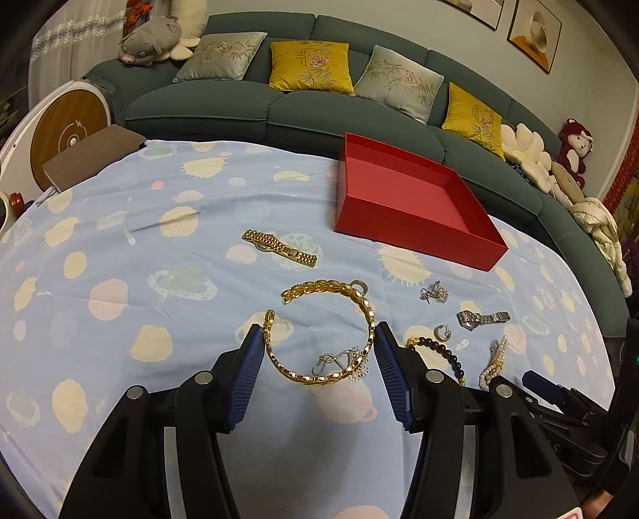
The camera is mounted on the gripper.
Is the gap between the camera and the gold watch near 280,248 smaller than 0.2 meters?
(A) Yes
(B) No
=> B
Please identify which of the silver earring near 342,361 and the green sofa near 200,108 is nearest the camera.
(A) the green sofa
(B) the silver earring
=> B
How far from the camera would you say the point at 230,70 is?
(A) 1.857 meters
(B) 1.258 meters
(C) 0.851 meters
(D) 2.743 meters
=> C
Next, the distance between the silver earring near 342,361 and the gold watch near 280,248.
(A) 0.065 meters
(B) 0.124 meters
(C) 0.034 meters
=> B
